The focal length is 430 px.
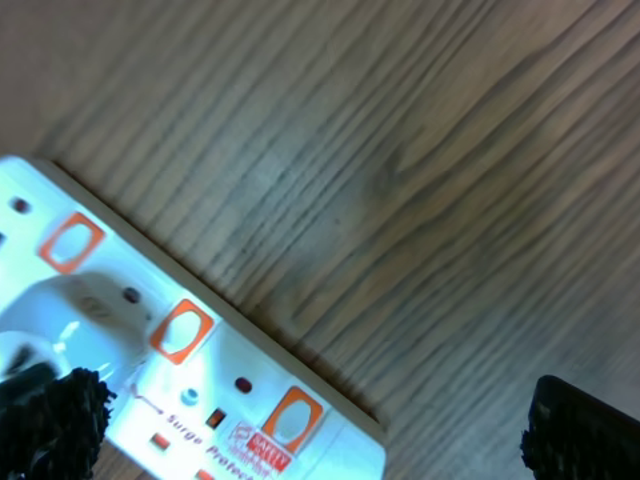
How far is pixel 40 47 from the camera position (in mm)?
181

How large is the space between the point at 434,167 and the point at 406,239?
0.031 m

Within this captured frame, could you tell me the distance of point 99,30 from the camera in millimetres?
179

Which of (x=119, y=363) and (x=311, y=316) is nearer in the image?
(x=119, y=363)

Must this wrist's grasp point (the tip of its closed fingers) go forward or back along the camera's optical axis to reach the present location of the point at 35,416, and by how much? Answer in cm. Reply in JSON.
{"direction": "back", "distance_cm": 2.3}

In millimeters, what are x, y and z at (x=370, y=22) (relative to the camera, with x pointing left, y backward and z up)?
(-20, -172, 87)

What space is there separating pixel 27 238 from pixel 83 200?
0.024 metres

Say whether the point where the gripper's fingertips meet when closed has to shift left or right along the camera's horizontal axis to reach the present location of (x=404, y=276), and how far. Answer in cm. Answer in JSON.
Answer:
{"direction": "right", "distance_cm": 3.5}

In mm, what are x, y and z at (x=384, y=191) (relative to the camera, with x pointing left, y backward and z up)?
(-27, -178, 20)

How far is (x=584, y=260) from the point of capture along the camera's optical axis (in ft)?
0.572

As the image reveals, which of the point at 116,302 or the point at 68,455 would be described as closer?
the point at 68,455

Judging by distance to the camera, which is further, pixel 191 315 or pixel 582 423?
pixel 191 315

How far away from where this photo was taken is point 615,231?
17.3 centimetres

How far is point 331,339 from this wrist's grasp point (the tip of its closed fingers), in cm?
9.0

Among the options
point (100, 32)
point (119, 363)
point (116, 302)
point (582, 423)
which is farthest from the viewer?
point (100, 32)

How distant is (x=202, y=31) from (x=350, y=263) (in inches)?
4.46

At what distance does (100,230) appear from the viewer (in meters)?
0.167

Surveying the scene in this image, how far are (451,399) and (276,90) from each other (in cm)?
14.9

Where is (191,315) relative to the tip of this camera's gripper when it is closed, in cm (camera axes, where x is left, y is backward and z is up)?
(5.0, -7.1, 0.6)

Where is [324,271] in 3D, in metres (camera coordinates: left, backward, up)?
(-0.002, -0.182, -0.013)

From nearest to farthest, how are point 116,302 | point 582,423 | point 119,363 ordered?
point 582,423 → point 119,363 → point 116,302

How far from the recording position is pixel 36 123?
184mm

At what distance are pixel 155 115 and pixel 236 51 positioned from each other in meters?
0.043

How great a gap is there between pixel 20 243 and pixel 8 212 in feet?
0.041

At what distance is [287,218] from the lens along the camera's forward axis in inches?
7.13

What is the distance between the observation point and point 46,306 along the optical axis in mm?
134

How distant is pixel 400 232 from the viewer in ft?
0.586
